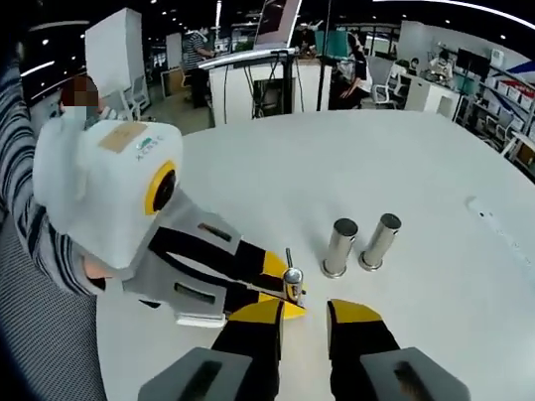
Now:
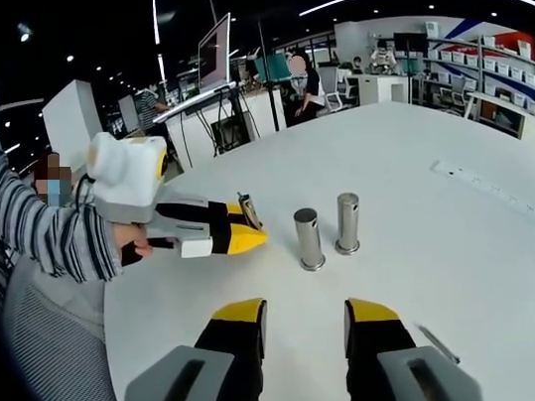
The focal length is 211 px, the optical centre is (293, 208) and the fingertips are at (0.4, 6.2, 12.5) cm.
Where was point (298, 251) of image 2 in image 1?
[322, 253]
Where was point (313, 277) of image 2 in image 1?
[330, 284]
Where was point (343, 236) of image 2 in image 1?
[371, 253]
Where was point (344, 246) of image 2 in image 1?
[368, 262]
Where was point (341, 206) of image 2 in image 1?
[382, 228]
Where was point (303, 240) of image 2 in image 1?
[334, 249]
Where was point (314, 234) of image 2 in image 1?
[347, 247]
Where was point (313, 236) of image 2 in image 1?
[345, 248]
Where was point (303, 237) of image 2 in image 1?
[336, 247]
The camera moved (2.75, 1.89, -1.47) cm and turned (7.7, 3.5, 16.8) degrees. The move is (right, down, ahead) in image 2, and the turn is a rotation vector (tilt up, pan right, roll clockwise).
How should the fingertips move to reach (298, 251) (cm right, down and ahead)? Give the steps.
Same point in image 1: (322, 253)
Lens distortion: small
Without the rotation = (322, 253) rotated by (-7.7, -3.5, -16.8) degrees = (326, 274)
Parallax in x = 326 - 298 = 28 px
Pixels from centre = 326 - 293 = 33 px
Depth = (focal length * move right - pixels from centre * move ahead) / parallax = (211 * 2.75 - 33 * (-1.47)) / 28 = (580.25 - (-48.51)) / 28 = 628.76 / 28 = 22.5 cm
Right of the camera = (x - centre x) * depth / focal length = (298 - 293) * 22.5 / 211 = 0.5 cm
Down from the camera = (y - centre y) * depth / focal length = (251 - 208) * 22.5 / 211 = 4.6 cm
Offset = (right, down, depth) - fingertips = (0.5, 4.6, 22.5) - (0.4, 6.2, 12.5) = (0.1, -1.6, 10.0) cm
Would the fingertips close on that exact spot? no
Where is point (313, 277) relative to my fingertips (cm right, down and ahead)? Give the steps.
Same point in image 1: (330, 284)
Lens distortion: too large to triangulate
Depth ~ 19.9 cm
Right of the camera ~ 1.9 cm
Down from the camera ~ 6.8 cm
Offset = (right, down, depth) - fingertips = (1.9, 6.8, 19.9) - (0.4, 6.2, 12.5) = (1.5, 0.6, 7.4) cm
Would the fingertips close on that exact spot? no
